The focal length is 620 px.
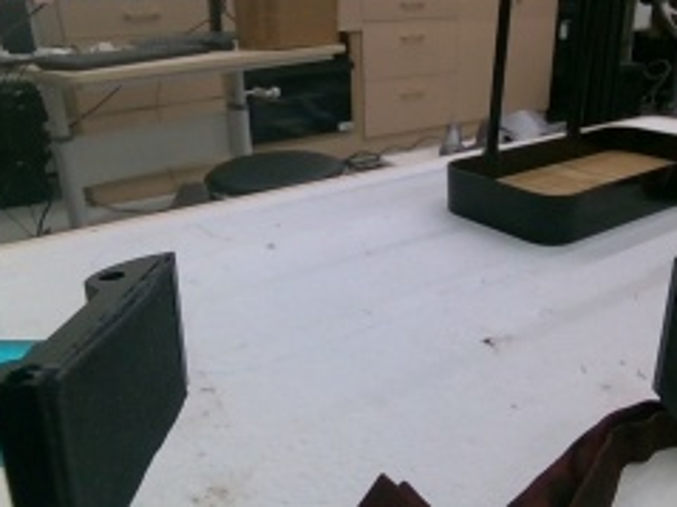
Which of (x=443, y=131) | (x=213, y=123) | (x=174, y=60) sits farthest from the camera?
(x=443, y=131)

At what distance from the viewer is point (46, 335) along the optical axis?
28.2cm

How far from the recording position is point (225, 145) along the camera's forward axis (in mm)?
2088

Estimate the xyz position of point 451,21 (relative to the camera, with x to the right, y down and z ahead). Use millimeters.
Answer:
(570, -1164, 3074)

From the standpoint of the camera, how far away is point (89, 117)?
74.69 inches

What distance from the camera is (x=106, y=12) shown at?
2.29 m

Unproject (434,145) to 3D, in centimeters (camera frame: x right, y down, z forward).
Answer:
(50.9, -56.5, 322.8)

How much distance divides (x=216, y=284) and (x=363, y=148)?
282.3 centimetres

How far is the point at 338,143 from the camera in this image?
3002 mm

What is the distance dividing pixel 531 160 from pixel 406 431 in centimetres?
30.2

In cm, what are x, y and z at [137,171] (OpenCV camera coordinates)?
(-61.5, -25.1, 191.0)

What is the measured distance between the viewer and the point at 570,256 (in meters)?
0.33

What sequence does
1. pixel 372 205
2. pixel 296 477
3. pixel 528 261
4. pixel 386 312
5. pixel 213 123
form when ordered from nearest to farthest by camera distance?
1. pixel 296 477
2. pixel 386 312
3. pixel 528 261
4. pixel 372 205
5. pixel 213 123

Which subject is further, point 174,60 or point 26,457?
point 174,60

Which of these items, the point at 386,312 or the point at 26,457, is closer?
the point at 26,457

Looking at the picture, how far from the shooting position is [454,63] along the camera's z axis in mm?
3175

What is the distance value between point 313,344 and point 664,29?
3789 mm

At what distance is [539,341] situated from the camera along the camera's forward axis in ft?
0.83

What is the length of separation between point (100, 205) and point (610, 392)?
2431 mm

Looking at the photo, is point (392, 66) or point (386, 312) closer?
point (386, 312)

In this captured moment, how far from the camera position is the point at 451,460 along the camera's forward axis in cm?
19.3

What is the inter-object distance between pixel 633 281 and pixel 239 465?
0.21 m

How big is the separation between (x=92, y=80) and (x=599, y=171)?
114.3cm
